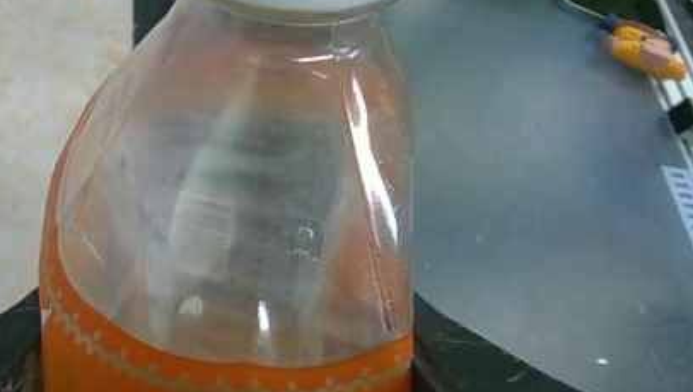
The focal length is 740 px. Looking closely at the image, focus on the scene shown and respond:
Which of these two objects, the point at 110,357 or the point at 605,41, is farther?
the point at 605,41

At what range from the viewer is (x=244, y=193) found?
91 mm

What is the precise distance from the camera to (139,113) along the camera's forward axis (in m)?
0.094

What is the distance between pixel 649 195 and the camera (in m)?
0.720

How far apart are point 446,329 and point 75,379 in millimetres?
50

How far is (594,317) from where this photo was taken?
23.90 inches

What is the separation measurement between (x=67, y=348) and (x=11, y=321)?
0.014 metres

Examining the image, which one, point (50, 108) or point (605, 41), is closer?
point (50, 108)

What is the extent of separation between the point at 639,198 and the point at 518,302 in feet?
0.668

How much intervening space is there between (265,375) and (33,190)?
0.382 meters

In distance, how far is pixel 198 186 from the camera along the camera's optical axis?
0.298ft

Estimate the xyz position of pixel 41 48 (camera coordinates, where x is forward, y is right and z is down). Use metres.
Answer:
(0.474, -0.207, -0.101)

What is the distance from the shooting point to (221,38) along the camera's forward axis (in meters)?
0.091

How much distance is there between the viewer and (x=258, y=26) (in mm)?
90

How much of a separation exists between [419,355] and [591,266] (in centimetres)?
56.9

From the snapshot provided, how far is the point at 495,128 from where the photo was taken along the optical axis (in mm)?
660

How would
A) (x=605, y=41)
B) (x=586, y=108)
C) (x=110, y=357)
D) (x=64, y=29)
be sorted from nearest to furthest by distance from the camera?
(x=110, y=357) < (x=64, y=29) < (x=586, y=108) < (x=605, y=41)

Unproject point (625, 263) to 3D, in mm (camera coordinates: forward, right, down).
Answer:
(657, 227, 55)

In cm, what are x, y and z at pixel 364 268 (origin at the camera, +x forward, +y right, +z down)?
(9.6, 0.2, 0.9)

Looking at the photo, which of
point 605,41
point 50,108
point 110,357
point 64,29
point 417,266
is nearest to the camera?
point 110,357

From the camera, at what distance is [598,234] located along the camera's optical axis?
658 millimetres

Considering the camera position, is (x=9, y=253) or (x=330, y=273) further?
(x=9, y=253)

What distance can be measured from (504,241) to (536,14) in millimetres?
291
